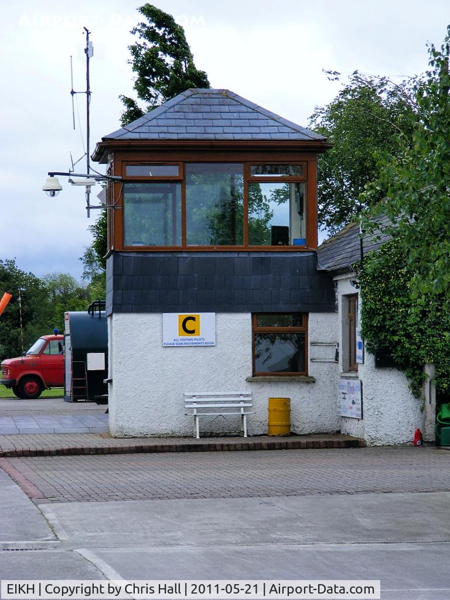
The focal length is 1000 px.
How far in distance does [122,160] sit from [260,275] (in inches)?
137

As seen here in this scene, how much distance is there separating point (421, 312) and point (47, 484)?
796cm

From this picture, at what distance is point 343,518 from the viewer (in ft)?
34.6

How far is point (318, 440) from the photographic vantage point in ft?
60.2

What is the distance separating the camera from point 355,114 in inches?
1521

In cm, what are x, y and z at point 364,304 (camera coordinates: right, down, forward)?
(251, 8, 1802)

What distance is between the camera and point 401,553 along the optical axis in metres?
8.75

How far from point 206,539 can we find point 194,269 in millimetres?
10526

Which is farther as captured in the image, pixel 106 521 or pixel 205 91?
pixel 205 91

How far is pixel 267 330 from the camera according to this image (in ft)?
64.7

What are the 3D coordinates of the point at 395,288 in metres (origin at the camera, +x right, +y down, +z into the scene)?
(3.06, -0.21, 18.02)

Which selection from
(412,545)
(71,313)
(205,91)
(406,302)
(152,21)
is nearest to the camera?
(412,545)

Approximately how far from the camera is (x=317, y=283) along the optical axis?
19.8m

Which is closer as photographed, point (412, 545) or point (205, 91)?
point (412, 545)

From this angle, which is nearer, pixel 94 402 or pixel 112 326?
pixel 112 326

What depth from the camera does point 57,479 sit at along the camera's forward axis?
1378cm

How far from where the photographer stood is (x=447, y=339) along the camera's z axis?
1761 centimetres

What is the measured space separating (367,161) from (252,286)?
1996 cm

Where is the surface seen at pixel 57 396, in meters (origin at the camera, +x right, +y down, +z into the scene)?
(-6.33, 3.63, 37.78)

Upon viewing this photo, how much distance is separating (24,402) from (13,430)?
1264 centimetres

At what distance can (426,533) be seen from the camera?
386 inches

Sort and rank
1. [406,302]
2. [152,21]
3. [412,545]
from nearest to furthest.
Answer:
[412,545]
[406,302]
[152,21]

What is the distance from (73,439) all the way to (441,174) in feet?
32.6
